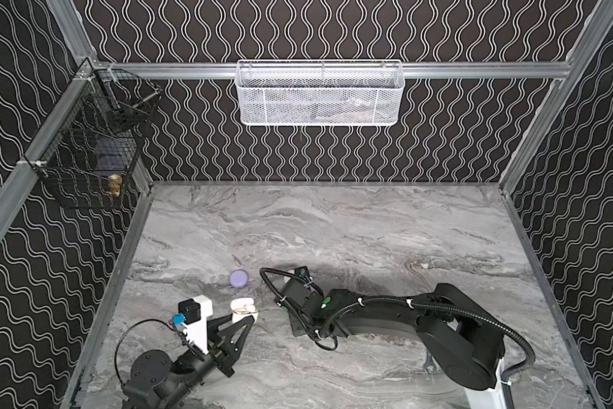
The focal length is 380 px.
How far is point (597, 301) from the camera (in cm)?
86.6
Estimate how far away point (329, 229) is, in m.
1.11
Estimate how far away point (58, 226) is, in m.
0.84
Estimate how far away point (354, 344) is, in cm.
90.5
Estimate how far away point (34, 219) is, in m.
0.75
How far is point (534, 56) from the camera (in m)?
0.94
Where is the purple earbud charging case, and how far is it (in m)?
(239, 279), 1.004 m
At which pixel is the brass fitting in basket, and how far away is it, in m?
(113, 180), 0.832 m
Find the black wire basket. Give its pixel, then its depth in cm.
(88, 156), 95.8 cm
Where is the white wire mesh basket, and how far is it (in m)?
(276, 93), 1.038 m
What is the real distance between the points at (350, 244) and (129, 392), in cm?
69.2
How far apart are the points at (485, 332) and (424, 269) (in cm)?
50.9
